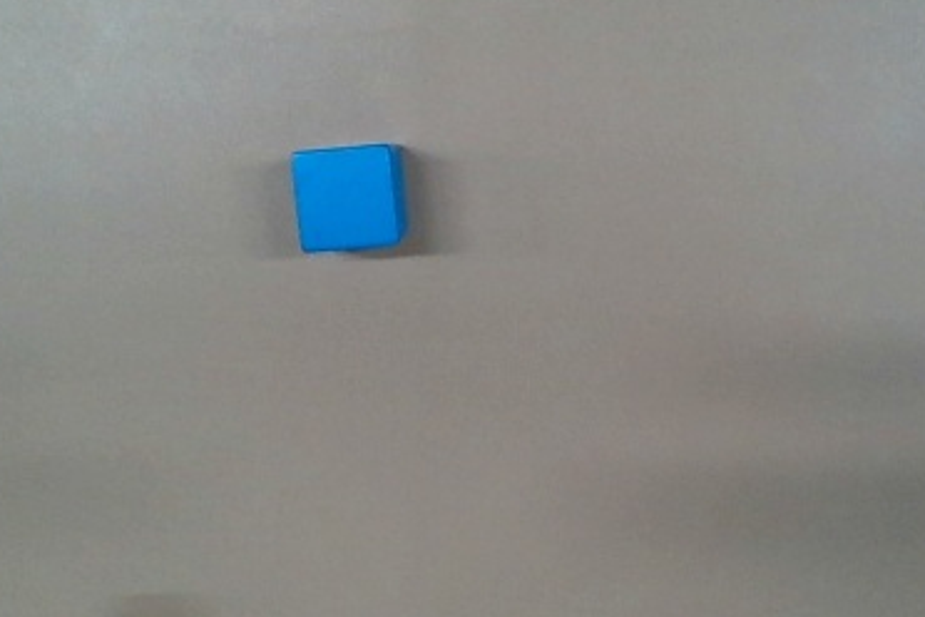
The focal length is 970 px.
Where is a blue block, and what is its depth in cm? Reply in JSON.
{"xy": [344, 187], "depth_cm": 47.3}
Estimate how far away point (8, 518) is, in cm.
55.9
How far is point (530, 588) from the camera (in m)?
0.558
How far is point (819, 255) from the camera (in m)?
0.521
